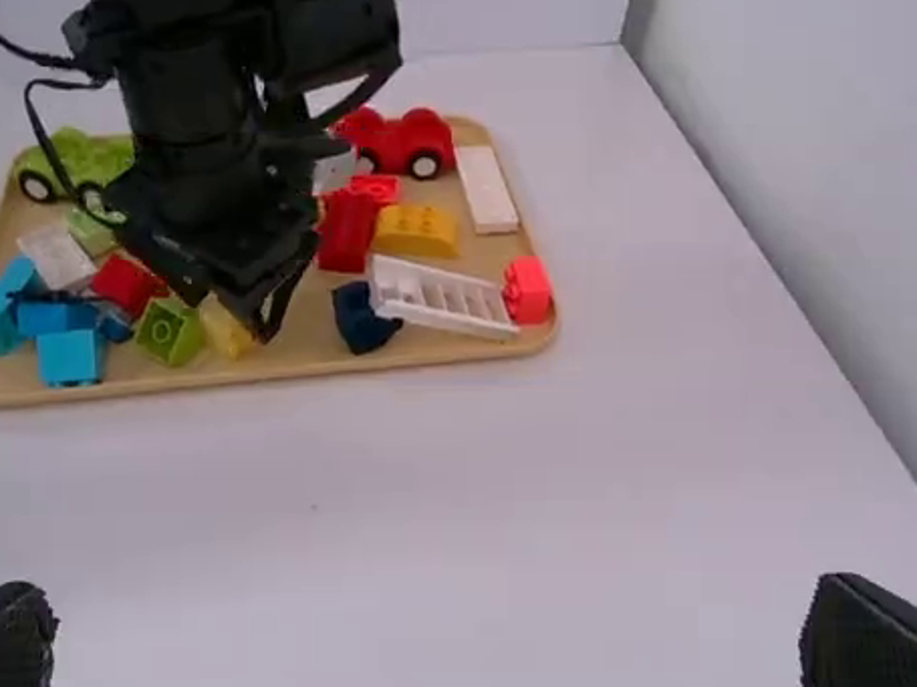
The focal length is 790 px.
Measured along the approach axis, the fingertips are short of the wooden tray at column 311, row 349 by 38.0 cm.
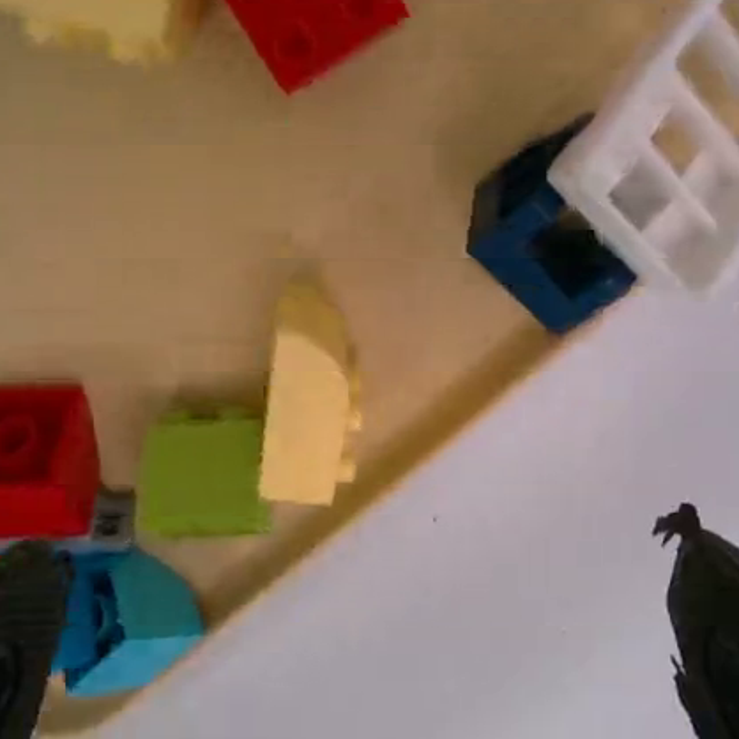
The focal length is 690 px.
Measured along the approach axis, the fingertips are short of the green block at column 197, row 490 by 7.4 cm.
